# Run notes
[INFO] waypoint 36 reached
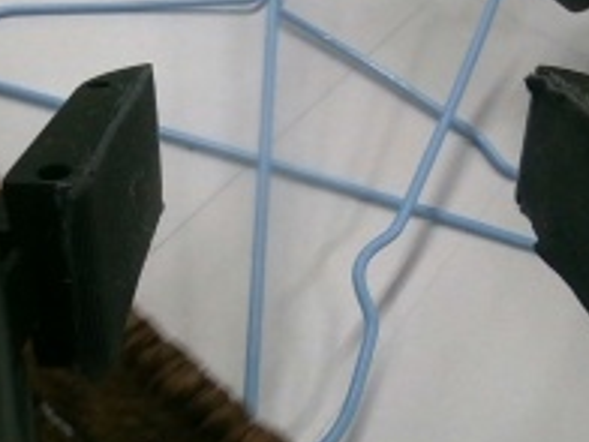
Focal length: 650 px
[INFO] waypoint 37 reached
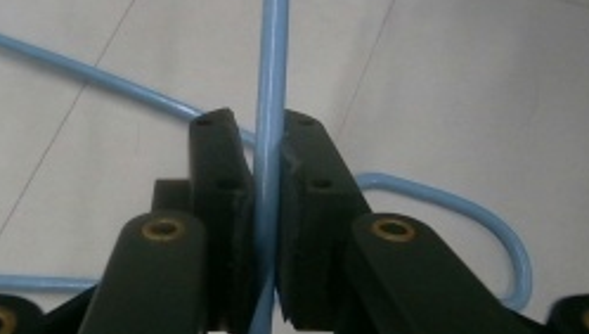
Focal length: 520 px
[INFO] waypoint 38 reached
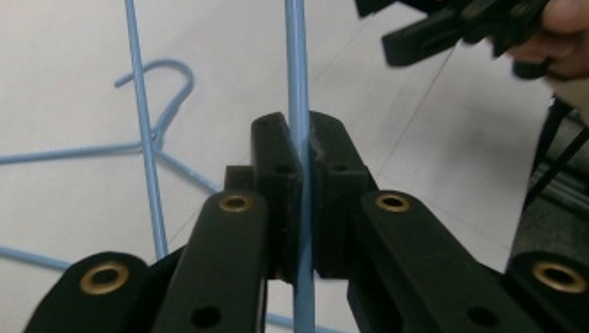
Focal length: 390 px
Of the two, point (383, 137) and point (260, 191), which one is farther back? point (383, 137)
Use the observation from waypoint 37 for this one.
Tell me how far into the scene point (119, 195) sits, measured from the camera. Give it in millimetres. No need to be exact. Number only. 166
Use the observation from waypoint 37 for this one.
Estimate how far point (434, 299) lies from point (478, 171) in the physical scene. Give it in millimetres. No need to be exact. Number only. 119
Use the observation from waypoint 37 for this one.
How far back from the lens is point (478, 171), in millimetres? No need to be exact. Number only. 176
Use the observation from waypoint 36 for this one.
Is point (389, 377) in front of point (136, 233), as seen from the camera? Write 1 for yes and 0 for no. 0
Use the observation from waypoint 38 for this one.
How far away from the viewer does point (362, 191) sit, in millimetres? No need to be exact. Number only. 86
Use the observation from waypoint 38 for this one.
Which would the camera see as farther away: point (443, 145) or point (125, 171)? point (443, 145)
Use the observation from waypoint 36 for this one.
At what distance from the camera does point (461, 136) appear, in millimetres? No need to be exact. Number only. 302
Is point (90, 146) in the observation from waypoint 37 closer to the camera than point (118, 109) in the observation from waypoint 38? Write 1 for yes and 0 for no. 1
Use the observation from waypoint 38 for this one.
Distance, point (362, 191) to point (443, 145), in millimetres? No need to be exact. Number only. 281
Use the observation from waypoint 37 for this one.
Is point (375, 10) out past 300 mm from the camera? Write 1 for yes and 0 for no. 0
